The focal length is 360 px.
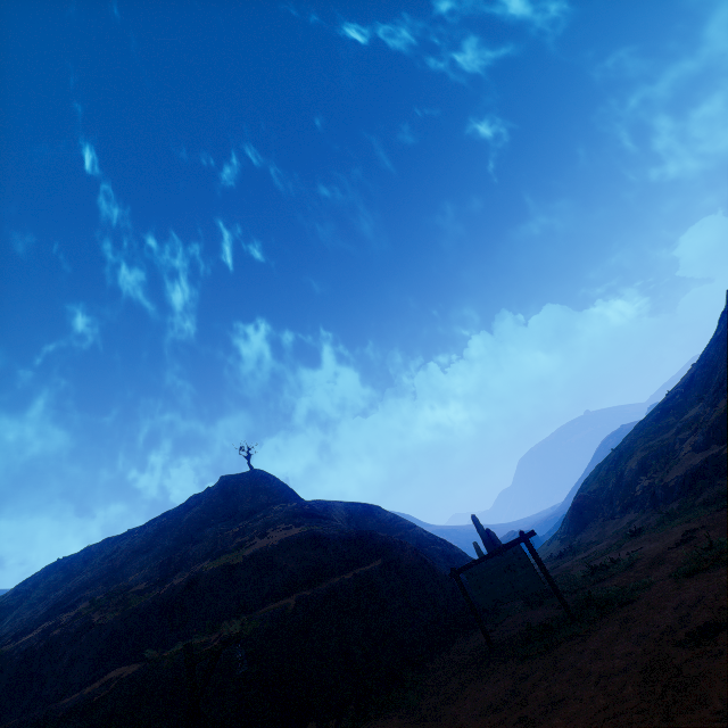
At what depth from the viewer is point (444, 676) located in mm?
9992

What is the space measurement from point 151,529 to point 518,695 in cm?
4015

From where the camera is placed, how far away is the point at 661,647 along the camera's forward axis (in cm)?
562

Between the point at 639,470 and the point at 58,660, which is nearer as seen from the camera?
the point at 58,660

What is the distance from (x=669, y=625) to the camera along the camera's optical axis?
6.29 meters

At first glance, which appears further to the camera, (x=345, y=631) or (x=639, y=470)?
(x=639, y=470)

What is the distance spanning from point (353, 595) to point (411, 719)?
601cm

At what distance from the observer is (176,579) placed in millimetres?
21172

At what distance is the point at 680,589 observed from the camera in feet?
25.4

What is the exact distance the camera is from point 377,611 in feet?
44.3

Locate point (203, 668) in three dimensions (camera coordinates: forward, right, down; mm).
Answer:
(10977, -4854, 9176)

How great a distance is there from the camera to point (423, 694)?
9.33m

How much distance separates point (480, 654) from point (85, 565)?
146 feet

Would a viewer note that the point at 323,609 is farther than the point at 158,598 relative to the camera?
No

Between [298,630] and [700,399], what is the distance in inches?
1416

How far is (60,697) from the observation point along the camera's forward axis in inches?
563

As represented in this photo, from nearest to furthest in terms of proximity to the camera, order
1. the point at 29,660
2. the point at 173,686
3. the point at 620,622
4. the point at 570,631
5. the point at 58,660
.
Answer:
the point at 620,622, the point at 570,631, the point at 173,686, the point at 58,660, the point at 29,660

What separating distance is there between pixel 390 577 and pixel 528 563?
7513 mm

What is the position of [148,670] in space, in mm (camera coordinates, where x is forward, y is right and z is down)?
(11406, -6755, 9606)

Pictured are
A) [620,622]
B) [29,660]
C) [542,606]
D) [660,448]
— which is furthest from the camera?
[660,448]

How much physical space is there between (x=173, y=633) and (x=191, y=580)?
2.44 metres

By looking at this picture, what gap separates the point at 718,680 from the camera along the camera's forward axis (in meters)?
4.14

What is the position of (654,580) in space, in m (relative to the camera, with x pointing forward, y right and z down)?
(9.31, 7.44, 5.54)
